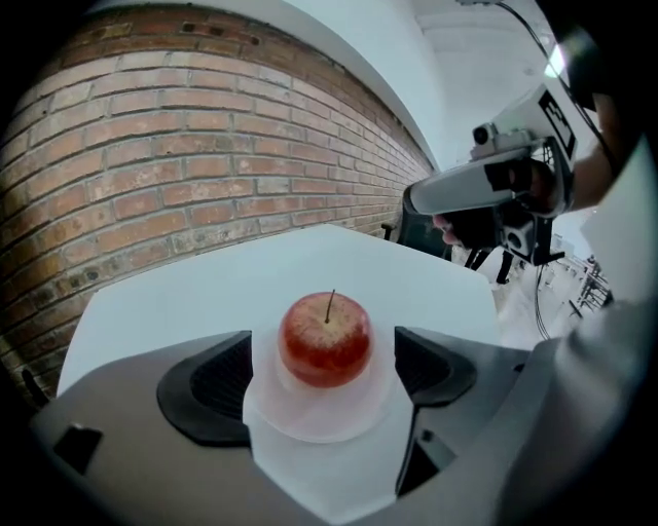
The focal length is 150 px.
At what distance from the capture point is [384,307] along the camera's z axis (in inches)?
8.86

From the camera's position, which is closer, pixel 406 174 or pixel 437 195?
pixel 437 195

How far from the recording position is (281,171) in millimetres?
424

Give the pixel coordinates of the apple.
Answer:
[327,336]

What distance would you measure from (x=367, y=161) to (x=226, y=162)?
2.230 ft

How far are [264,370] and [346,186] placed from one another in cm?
71.9

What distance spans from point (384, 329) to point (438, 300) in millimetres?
132

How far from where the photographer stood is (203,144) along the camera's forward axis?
0.248 meters

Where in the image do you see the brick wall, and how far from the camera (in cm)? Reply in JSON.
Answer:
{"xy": [207, 154], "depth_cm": 26.6}

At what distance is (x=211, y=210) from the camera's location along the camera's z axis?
32.3 centimetres

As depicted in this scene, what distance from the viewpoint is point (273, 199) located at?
0.443 meters

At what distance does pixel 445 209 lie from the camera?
86mm

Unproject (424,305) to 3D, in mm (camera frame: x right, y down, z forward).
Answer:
(159, 75, 226)

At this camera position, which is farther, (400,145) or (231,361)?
(400,145)

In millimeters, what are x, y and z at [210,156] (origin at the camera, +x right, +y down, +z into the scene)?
(-276, -245, 273)

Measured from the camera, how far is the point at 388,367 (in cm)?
14.3

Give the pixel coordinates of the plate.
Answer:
[308, 416]

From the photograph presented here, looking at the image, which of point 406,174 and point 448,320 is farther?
point 406,174

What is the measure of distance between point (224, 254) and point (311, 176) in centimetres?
38.4

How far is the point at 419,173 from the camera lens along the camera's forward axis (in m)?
1.531
